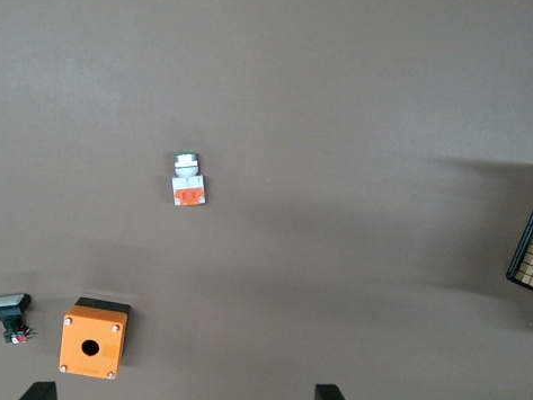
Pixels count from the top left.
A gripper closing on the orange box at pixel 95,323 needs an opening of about 7 cm.
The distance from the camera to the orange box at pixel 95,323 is 53 cm.
